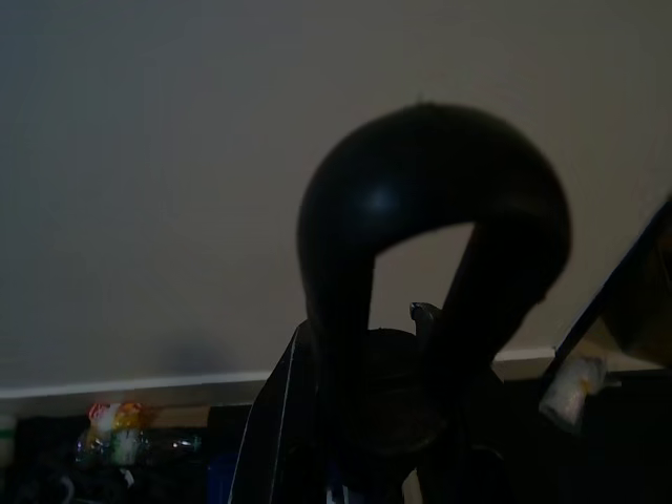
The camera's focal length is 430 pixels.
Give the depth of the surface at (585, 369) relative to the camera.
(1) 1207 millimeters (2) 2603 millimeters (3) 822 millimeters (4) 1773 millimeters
3
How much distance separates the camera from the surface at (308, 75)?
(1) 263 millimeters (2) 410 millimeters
2
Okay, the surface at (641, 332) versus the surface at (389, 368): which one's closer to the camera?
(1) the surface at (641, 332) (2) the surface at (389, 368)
2
